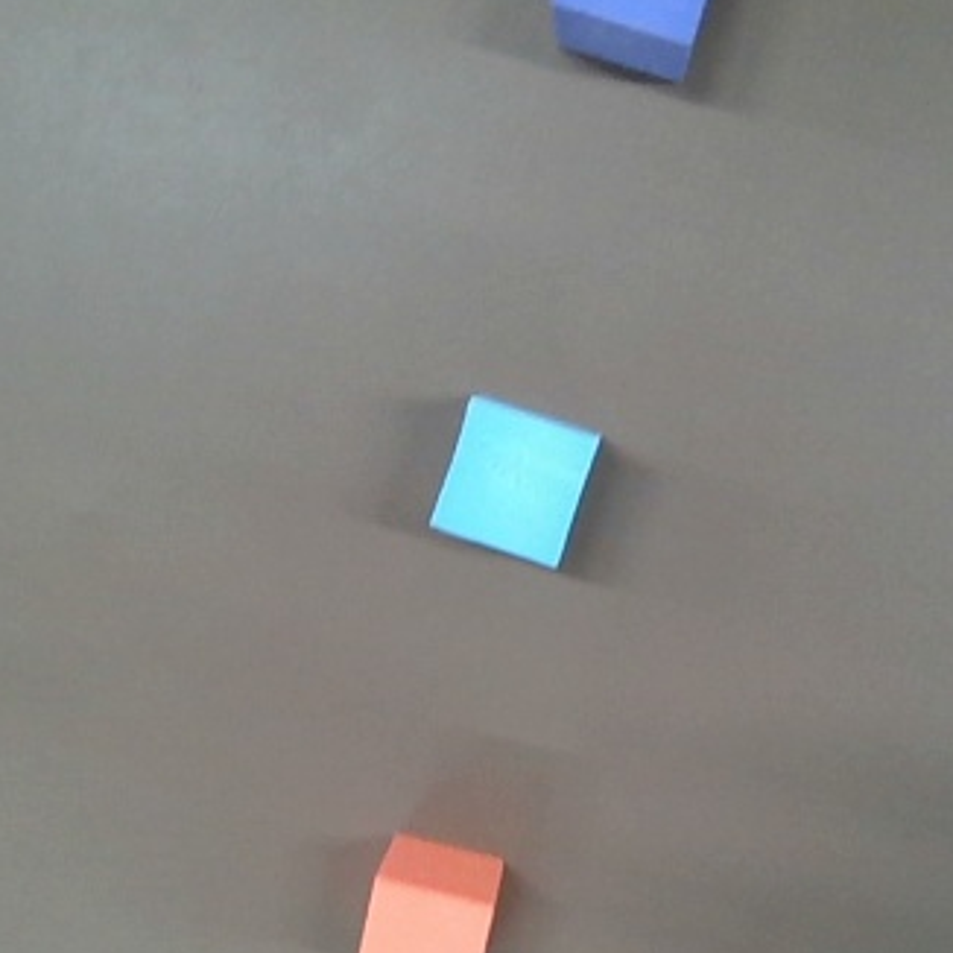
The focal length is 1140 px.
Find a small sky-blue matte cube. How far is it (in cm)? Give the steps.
Location: (521, 466)
Endpoints: (492, 548), (537, 413)
Size in pixels = √((537 − 492)² + (548 − 413)²) = 142 px
True size ≈ 6.3 cm
Depth = focal length × true size / size in pixels = 1140 × 6.3 / 142 = 50.6 cm
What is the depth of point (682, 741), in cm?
58.4
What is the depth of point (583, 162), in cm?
52.2
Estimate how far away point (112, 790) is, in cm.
61.8
